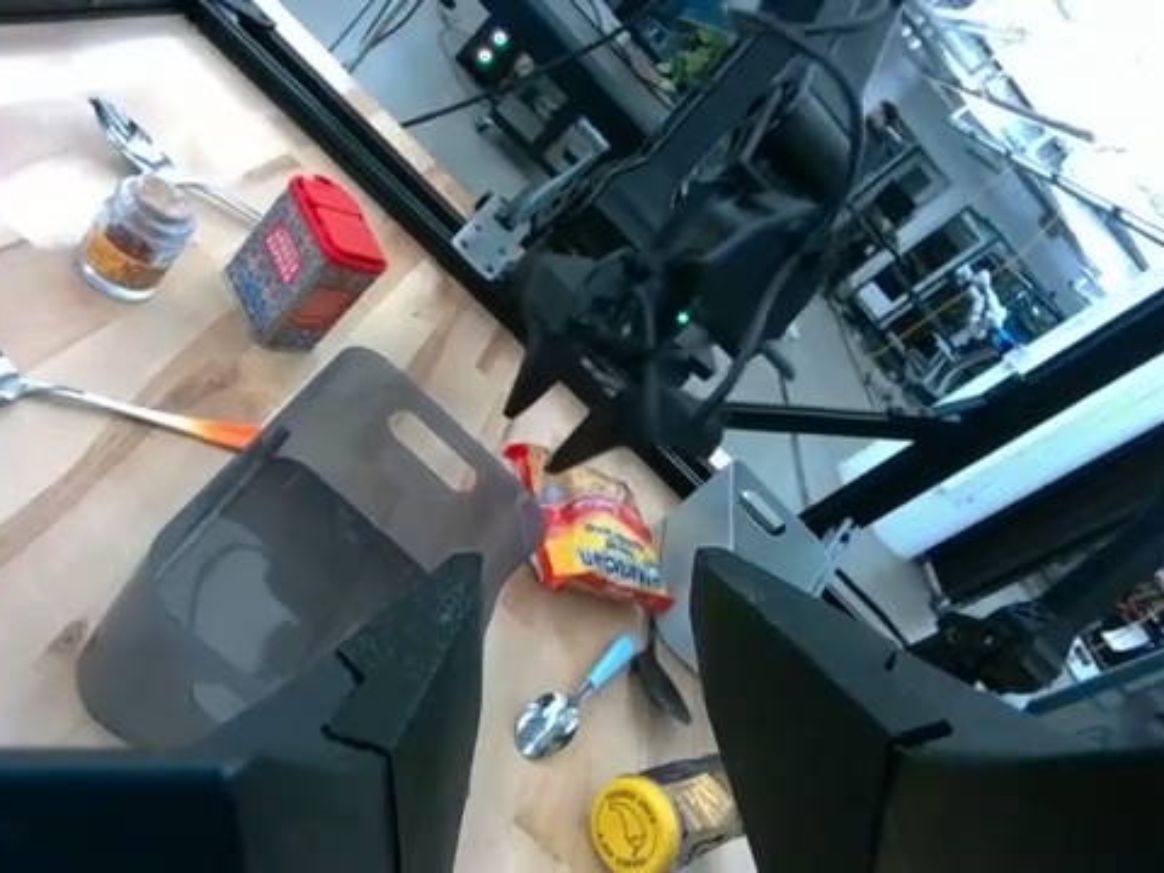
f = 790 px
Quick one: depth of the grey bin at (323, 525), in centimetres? 41.4
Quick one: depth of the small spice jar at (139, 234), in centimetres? 38.4
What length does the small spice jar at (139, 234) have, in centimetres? 6.4
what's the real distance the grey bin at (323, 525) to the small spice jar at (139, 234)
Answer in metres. 0.171
